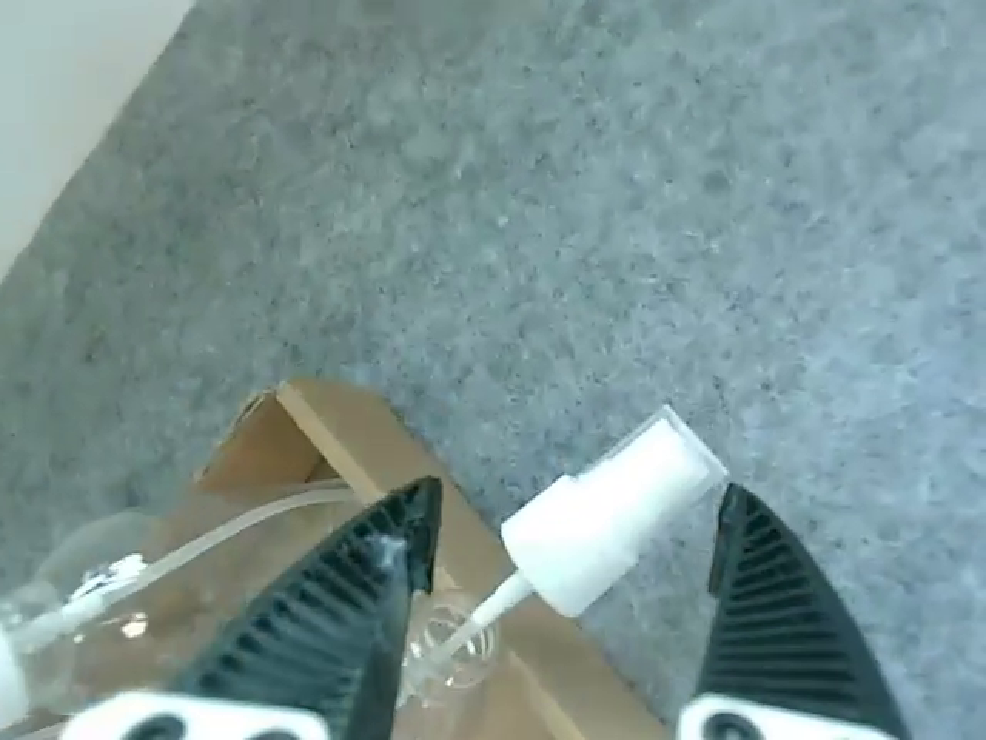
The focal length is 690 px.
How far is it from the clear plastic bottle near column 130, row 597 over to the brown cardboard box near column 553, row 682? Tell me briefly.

Around 3.3 in.

